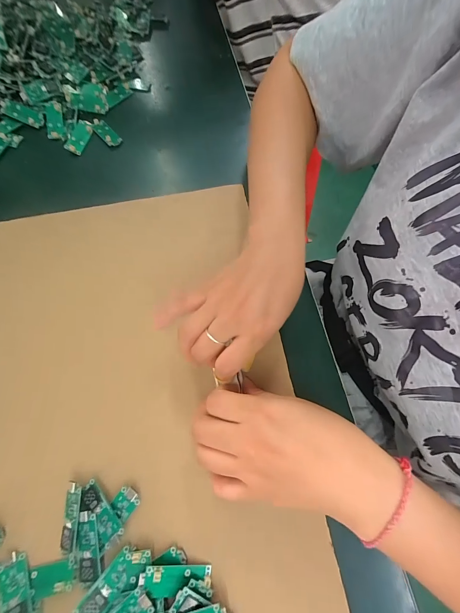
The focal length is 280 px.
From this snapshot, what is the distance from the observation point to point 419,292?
19.1 cm

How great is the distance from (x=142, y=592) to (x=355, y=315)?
26.5 centimetres

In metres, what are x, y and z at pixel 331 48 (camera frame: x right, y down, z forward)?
(0.084, -0.214, 0.231)

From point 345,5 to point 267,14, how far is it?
0.351 metres

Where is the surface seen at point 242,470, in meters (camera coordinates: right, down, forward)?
(0.008, 0.109, 0.185)

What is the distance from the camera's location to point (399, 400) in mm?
209

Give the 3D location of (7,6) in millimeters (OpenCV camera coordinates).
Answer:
(-286, -386, 358)

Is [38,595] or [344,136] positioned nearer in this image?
[38,595]

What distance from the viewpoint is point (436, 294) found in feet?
0.602

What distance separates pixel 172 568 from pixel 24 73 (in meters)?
0.556

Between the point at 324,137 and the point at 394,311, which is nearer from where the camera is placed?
the point at 394,311

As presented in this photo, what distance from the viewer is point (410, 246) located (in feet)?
0.622

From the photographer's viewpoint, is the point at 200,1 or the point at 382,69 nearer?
the point at 382,69

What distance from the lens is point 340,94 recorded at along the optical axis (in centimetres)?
24.2

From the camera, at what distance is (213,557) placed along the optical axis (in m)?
0.217

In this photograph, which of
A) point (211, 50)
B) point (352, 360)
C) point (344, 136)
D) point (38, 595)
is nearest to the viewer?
point (38, 595)

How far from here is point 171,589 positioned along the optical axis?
7.97 inches

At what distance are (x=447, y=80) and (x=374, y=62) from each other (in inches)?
2.50

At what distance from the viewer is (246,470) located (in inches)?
7.26

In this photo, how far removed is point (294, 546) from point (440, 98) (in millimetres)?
343

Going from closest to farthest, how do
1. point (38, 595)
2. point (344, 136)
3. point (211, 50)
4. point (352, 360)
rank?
1. point (38, 595)
2. point (344, 136)
3. point (352, 360)
4. point (211, 50)

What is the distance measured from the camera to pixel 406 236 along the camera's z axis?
191 millimetres

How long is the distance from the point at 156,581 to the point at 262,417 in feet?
0.469
